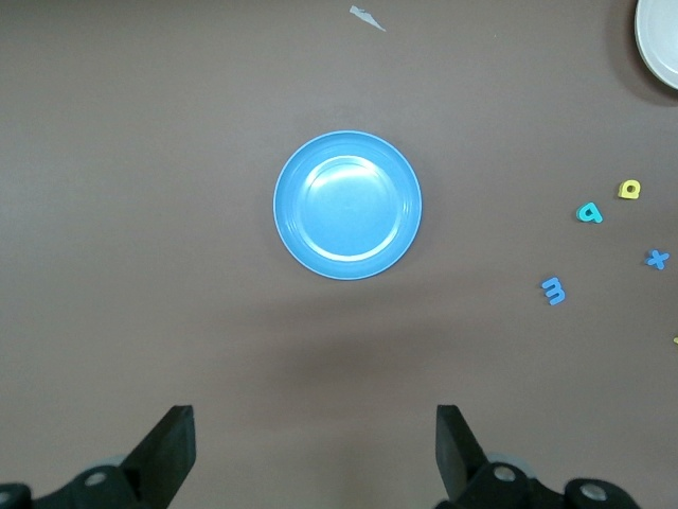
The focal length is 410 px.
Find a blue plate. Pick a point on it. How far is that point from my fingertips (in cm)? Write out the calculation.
Where the fingertips would meet: pixel (316, 414), depth ≈ 16.4 cm
Blue plate: pixel (346, 198), depth ≈ 56.4 cm
Forward = object depth - fingertip depth = 56.4 - 16.4 = 40.0 cm
Right of the fingertips ≈ 1.7 cm
Down from the fingertips ≈ -14.5 cm
Straight-line distance = √(forward² + right² + down²) = √(40.0² + 1.7² + (-14.5)²) = 42.6 cm
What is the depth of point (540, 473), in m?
0.618
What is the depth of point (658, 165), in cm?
55.6
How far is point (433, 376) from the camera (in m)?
0.601
